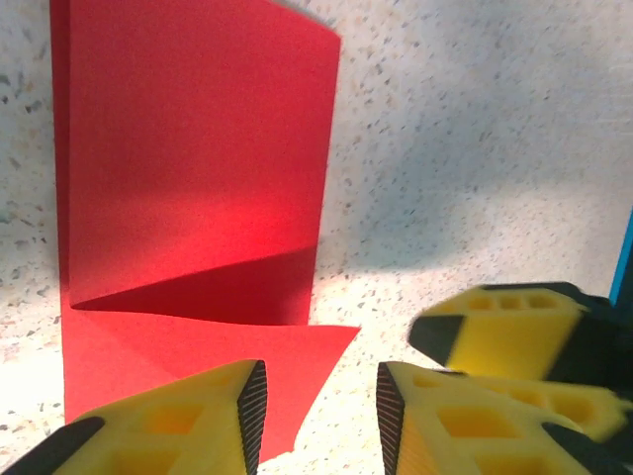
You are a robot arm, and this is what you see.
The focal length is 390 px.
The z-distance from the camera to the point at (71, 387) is 12 cm.
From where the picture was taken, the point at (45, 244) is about 11 cm away.
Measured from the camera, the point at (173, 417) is 7 cm away.
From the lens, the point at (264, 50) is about 13 cm away.
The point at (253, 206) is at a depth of 15 cm.
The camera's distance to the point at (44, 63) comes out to 10 cm.
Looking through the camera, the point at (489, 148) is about 24 cm away.
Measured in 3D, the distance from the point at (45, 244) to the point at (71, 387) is 5 cm.
